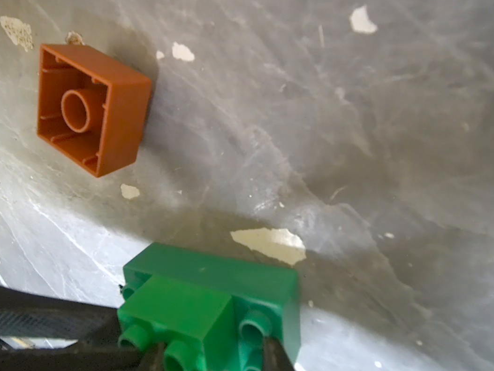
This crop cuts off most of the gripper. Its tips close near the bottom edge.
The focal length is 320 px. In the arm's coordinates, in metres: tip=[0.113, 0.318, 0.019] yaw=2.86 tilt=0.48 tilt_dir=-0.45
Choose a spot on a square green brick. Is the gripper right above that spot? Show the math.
Square green brick: at (175, 308)
Spot straight below the gripper: (209, 357)
Offset right in the picture ≈ -0.010 m
Offset up in the picture ≈ 0.016 m
Picture right, in the arm's axes = (cos(yaw), sin(yaw)) = (cos(2.86), sin(2.86)) = (-0.961, 0.278)
Picture up, in the arm's axes = (-sin(yaw), cos(yaw)) = (-0.278, -0.961)
Move = offset right × picture right + offset up × picture up = -0.010 × (-0.961, 0.278) + 0.016 × (-0.278, -0.961) = (0.005, -0.018) m
New position = tip + move = (0.113, 0.318) + (0.005, -0.018) = (0.118, 0.300) m
Distance to move = √(0.005² + (-0.018)²) = 0.019 m
Lined up (within 0.02 m)? 0.019 < 0.02, so yes
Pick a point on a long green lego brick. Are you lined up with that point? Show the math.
Long green lego brick: at (263, 279)
Spot straight below the gripper: (209, 357)
Offset right in the picture ≈ 0.011 m
Offset up in the picture ≈ 0.021 m
Picture right, in the arm's axes = (cos(yaw), sin(yaw)) = (cos(2.86), sin(2.86)) = (-0.961, 0.278)
Picture up, in the arm's axes = (-sin(yaw), cos(yaw)) = (-0.278, -0.961)
Move = offset right × picture right + offset up × picture up = 0.011 × (-0.961, 0.278) + 0.021 × (-0.278, -0.961) = (-0.016, -0.017) m
New position = tip + move = (0.113, 0.318) + (-0.016, -0.017) = (0.097, 0.301) m
Distance to move = √((-0.016)² + (-0.017)²) = 0.023 m
Lined up (within 0.02 m)? 0.023 ≥ 0.02, so no
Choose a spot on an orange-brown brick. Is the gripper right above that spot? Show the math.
Orange-brown brick: at (91, 108)
Spot straight below the gripper: (209, 357)
Offset right in the picture ≈ -0.047 m
Offset up in the picture ≈ 0.064 m
Picture right, in the arm's axes = (cos(yaw), sin(yaw)) = (cos(2.86), sin(2.86)) = (-0.961, 0.278)
Picture up, in the arm's axes = (-sin(yaw), cos(yaw)) = (-0.278, -0.961)
Move = offset right × picture right + offset up × picture up = -0.047 × (-0.961, 0.278) + 0.064 × (-0.278, -0.961) = (0.027, -0.075) m
New position = tip + move = (0.113, 0.318) + (0.027, -0.075) = (0.140, 0.243) m
Distance to move = √(0.027² + (-0.075)²) = 0.080 m
Lined up (within 0.02 m)? 0.080 ≥ 0.02, so no
